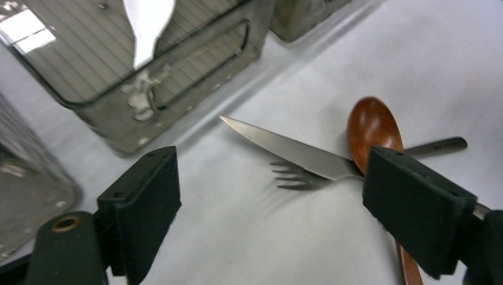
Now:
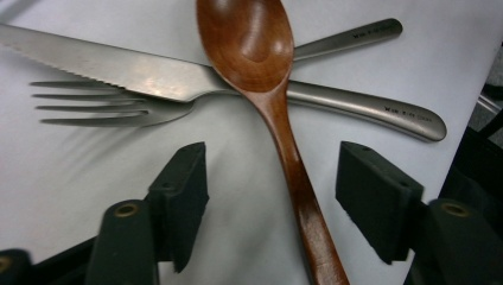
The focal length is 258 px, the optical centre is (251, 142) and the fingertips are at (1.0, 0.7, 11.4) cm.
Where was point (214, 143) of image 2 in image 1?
[345, 207]
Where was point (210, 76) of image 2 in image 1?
[350, 166]
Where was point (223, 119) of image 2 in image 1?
[351, 193]
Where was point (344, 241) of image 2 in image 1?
out of view
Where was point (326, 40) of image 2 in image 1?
[417, 149]
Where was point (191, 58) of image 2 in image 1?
[341, 154]
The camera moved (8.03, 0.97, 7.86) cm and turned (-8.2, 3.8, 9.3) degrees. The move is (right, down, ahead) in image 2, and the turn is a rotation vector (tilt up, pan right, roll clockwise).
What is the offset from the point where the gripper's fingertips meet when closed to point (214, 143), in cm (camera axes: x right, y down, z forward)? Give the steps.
Match in image 1: (345, 207)
Lens distortion: small
With the camera's turn undone = (345, 207) rotated by (8.2, -3.8, -9.3) degrees = (330, 154)
Disparity in x = 330 - 214 = 116 px
Pixels from centre = 330 - 251 = 79 px
Depth = (focal length * move right - pixels from centre * move ahead) / disparity = (258 * 8.03 - 79 * 7.86) / 116 = (2071.74 - 620.94) / 116 = 1450.8 / 116 = 12.5 cm
Right of the camera = (x - centre x) * depth / focal length = (214 - 251) * 12.5 / 258 = -1.8 cm
Down from the camera = (y - centre y) * depth / focal length = (143 - 142) * 12.5 / 258 = 0.0 cm
Offset = (right, down, depth) - fingertips = (-1.8, 0.0, 12.5) - (1.0, 0.7, 11.4) = (-2.8, -0.7, 1.1) cm
If I closed now, would that point be between the fingertips? maybe
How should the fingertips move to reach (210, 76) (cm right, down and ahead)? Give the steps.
Match in image 1: (350, 166)
Lens distortion: small
With the camera's turn undone = (350, 166) rotated by (8.2, -3.8, -9.3) degrees = (331, 114)
Disparity in x = 331 - 210 = 121 px
Pixels from centre = 331 - 251 = 80 px
Depth = (focal length * move right - pixels from centre * move ahead) / disparity = (258 * 8.03 - 80 * 7.86) / 121 = (2071.74 - 628.8) / 121 = 1442.94 / 121 = 11.9 cm
Right of the camera = (x - centre x) * depth / focal length = (210 - 251) * 11.9 / 258 = -1.9 cm
Down from the camera = (y - centre y) * depth / focal length = (76 - 142) * 11.9 / 258 = -3.0 cm
Offset = (right, down, depth) - fingertips = (-1.9, -3.0, 11.9) - (1.0, 0.7, 11.4) = (-2.9, -3.7, 0.5) cm
If I closed now, would that point be between the fingertips? no
